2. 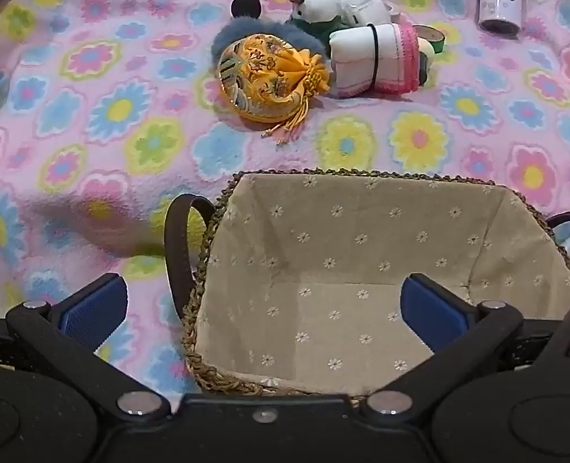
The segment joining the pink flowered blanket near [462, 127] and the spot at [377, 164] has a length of 9.7 cm.
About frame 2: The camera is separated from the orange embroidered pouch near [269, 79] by 31.3 cm.
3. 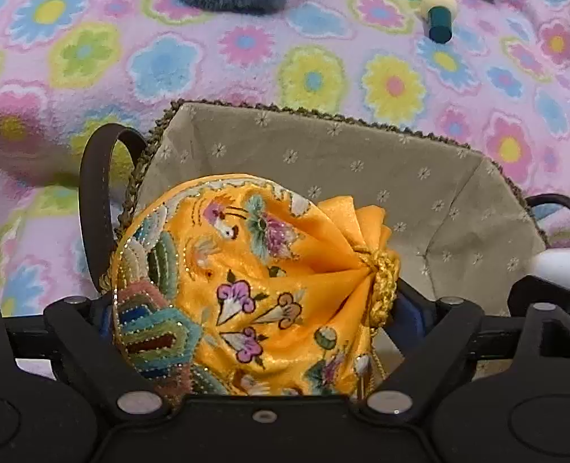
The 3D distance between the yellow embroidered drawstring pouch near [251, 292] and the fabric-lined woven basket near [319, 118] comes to 18.9 cm.
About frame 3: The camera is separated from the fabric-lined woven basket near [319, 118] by 26.4 cm.
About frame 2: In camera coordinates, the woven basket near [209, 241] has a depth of 25.8 cm.
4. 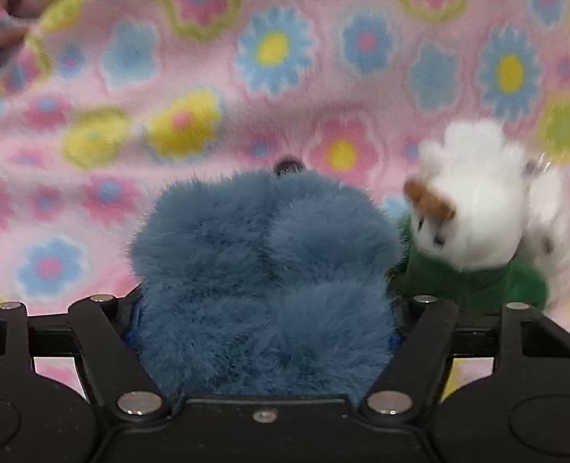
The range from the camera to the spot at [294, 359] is 9.7 cm.
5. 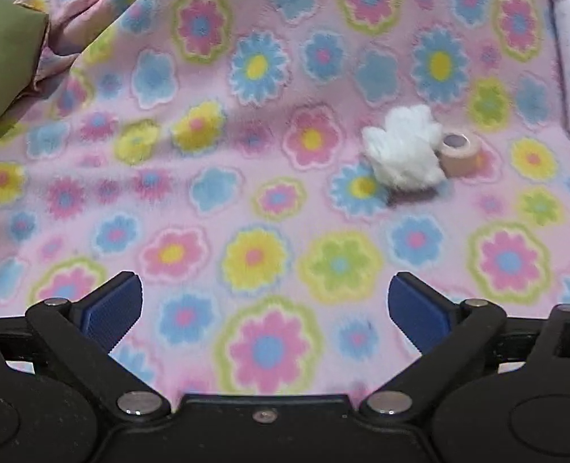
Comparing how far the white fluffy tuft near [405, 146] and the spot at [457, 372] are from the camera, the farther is the white fluffy tuft near [405, 146].
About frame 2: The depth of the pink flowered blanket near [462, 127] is 35.0 cm.
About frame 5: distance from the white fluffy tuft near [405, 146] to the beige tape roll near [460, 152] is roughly 6.5 cm
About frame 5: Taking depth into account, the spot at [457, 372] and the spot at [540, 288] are 24.4 cm apart.
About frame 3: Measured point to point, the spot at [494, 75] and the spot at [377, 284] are 33.7 cm apart.
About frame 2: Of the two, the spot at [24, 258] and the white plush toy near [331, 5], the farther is the white plush toy near [331, 5].
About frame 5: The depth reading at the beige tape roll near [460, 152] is 35.4 cm.
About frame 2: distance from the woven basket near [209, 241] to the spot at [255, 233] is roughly 6.7 cm
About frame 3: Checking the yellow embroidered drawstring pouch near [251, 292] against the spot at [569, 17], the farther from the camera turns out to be the spot at [569, 17].
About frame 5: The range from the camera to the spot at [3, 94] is 37.5 cm.
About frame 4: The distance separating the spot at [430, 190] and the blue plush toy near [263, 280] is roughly 9.0 cm.
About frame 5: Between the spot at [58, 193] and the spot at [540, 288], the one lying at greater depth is the spot at [58, 193].
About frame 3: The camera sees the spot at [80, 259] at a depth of 23.8 cm.
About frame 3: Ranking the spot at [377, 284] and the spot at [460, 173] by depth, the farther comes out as the spot at [460, 173].
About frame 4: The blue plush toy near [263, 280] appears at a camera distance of 10.7 cm.
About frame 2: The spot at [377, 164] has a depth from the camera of 33.1 cm.
